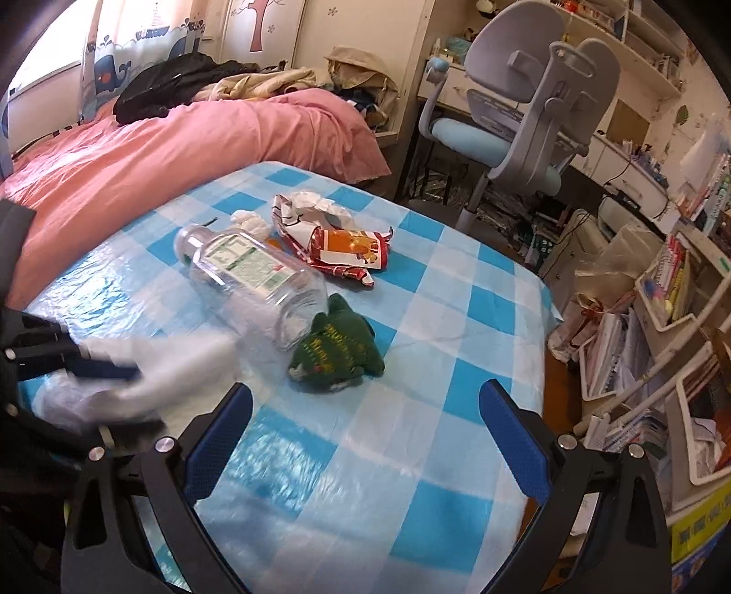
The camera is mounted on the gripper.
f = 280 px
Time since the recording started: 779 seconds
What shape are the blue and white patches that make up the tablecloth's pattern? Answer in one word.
Square

Now find how far the table cover at 425,293 is from the green wrapper at 338,352. I need it in mm. No need to be exact. Number only.
131

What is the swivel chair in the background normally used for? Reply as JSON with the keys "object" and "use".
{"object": "swivel chair", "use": "sitting on"}

Which one is closer up, the point at 128,248 or the green wrapper at 338,352?
green wrapper at 338,352

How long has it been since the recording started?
779 seconds

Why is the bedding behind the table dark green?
The bedding is not dark green; it is pink.

